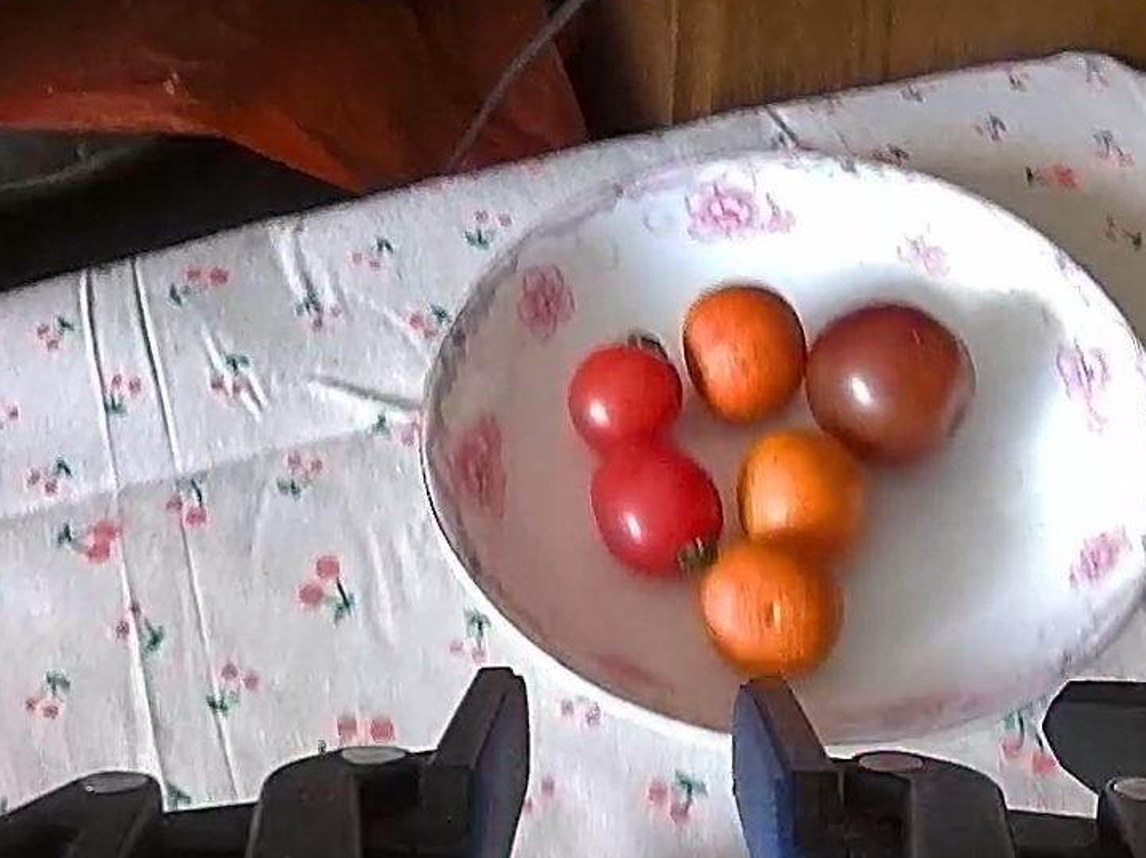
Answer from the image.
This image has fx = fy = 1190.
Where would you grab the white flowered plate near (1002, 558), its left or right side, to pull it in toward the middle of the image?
Left.

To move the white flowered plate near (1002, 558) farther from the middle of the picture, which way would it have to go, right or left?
Right.

